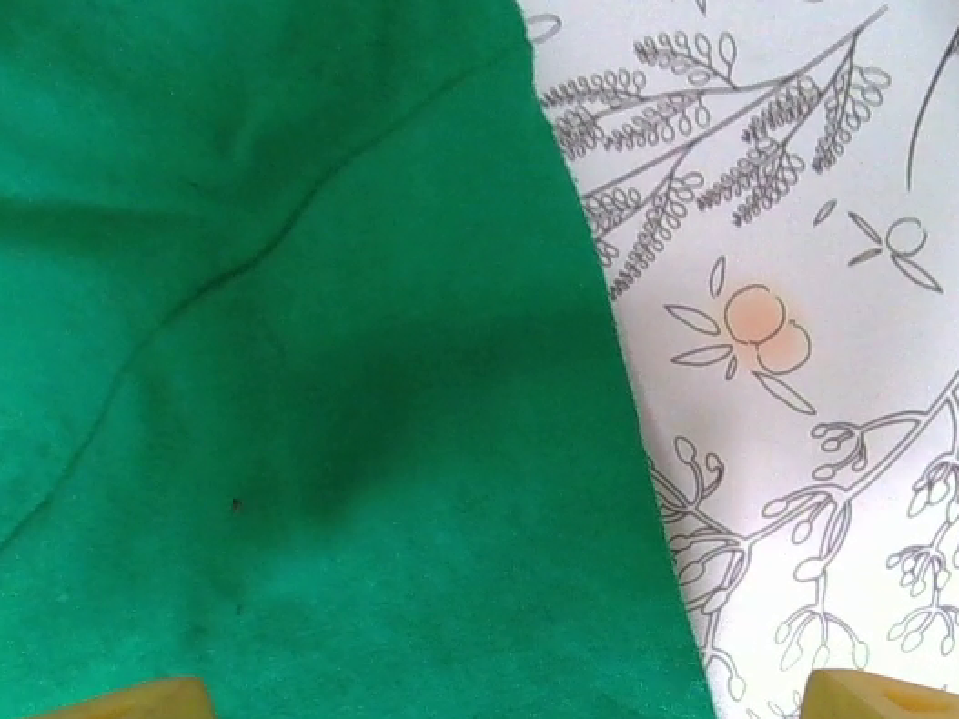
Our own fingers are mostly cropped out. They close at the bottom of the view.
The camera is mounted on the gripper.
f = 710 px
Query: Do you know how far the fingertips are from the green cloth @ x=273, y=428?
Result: About 6 centimeters.
